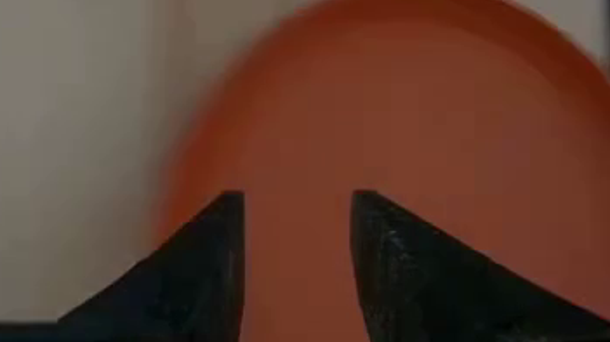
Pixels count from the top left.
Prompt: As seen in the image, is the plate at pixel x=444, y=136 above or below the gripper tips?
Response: Above.

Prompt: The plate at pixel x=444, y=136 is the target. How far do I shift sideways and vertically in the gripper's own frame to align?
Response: Right by 0.060 metres; down by 0.022 metres.

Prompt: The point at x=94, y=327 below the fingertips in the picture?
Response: Yes.

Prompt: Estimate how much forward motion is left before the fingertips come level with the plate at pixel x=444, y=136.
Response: 0.102 metres.

